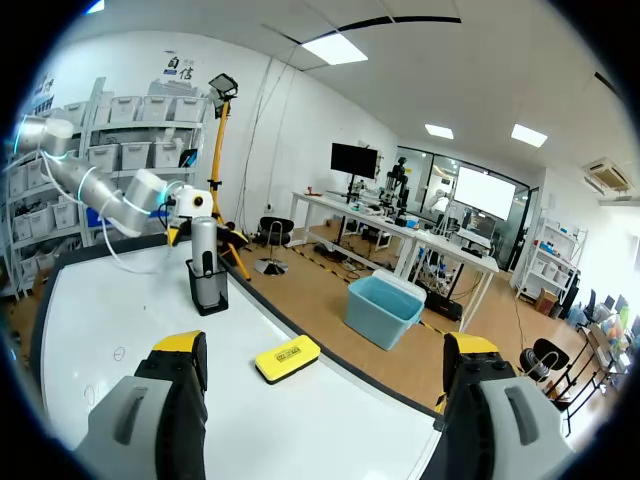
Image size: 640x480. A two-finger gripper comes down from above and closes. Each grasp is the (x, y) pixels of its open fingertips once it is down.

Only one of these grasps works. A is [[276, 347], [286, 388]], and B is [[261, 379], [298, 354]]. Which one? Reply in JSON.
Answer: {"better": "A", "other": "finger_hits_object"}

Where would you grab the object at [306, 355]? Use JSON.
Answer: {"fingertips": [[274, 346], [307, 378]]}

